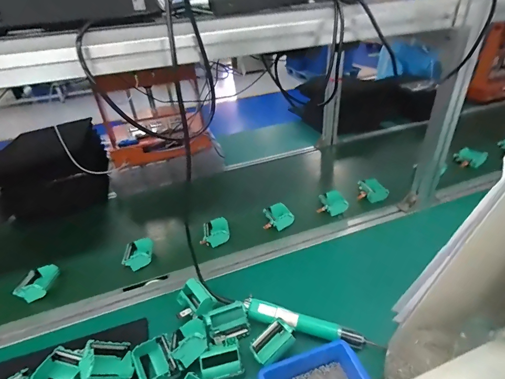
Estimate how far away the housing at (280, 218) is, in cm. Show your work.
Edges: (265, 216), (294, 216)
Real size ≈ 7.8 cm
Apparent size = 294 - 265 = 29 px
Focal length ≈ 290 px
Distance = focal length * real size / apparent size = 290 * 7.8 / 29 = 78.0 cm
